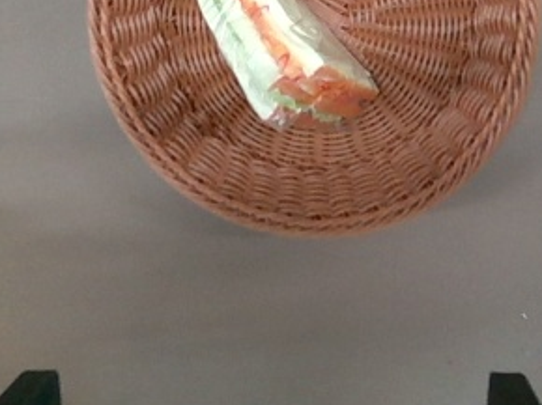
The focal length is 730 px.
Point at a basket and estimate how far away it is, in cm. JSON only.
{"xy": [470, 96], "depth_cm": 50.5}
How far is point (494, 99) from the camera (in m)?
0.486
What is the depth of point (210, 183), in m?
0.512
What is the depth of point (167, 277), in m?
0.586
